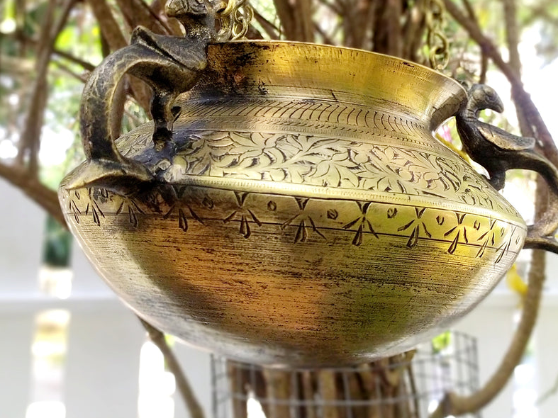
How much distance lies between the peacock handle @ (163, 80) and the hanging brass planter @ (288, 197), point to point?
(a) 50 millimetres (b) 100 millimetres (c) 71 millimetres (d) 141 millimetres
(c)
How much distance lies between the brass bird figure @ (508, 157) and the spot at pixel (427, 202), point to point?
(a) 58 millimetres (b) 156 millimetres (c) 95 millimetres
(c)
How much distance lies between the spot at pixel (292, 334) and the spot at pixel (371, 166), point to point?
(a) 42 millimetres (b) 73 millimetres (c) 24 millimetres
(b)
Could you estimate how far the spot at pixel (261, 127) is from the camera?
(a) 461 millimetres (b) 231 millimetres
(a)
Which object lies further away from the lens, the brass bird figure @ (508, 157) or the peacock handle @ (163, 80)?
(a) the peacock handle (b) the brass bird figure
(b)
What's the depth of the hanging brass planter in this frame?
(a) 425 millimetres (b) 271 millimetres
(a)
